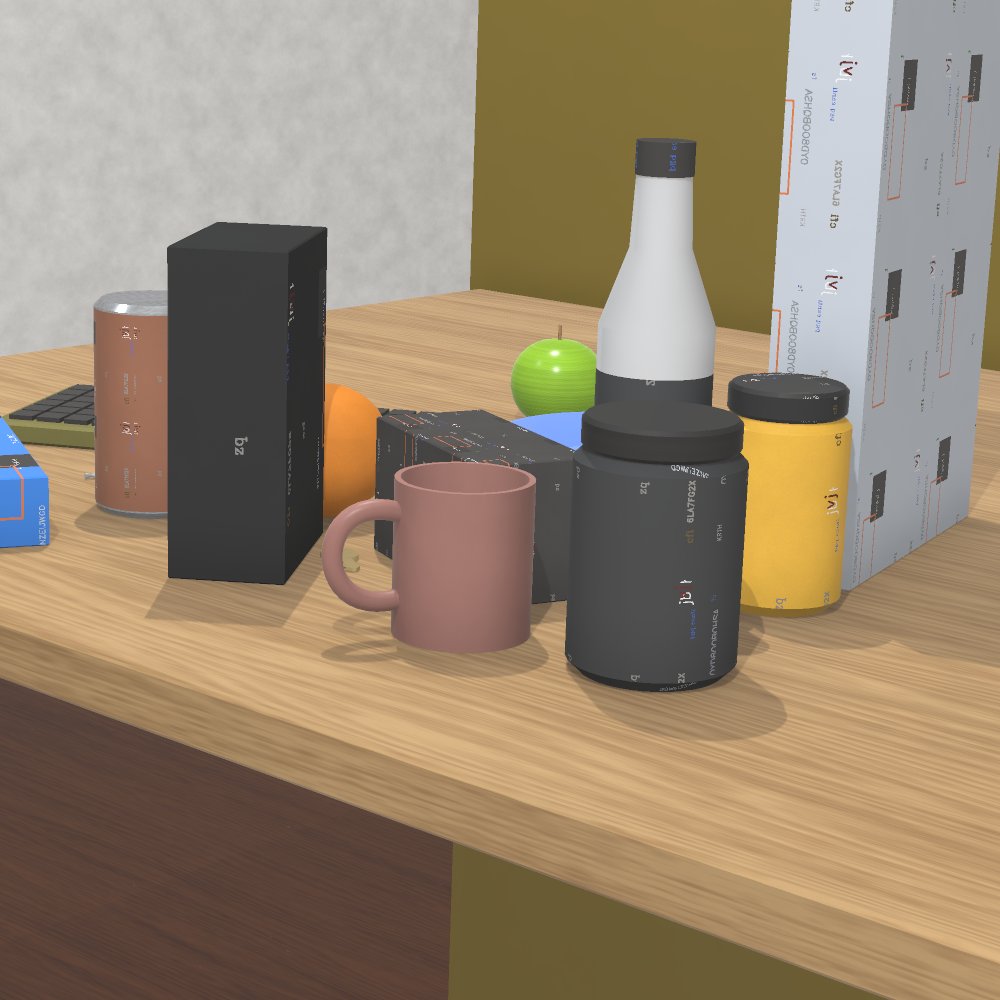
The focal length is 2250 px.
Depth to the box @ 245,400, please.
=> 113.3 centimetres
Depth to the mug @ 449,556, please.
=> 104.3 centimetres
Depth to the spot at 723,387, please.
=> 172.3 centimetres
Depth to the jar @ 656,545, please.
=> 98.5 centimetres
Depth to the spot at 364,594, please.
=> 105.9 centimetres
Depth to the spot at 996,255, please.
=> 181.7 centimetres
How far is the spot at 815,522 from where the picture was taken?
=> 111.4 centimetres
Can you tell how far the spot at 473,434 is from the camera?
=> 117.4 centimetres
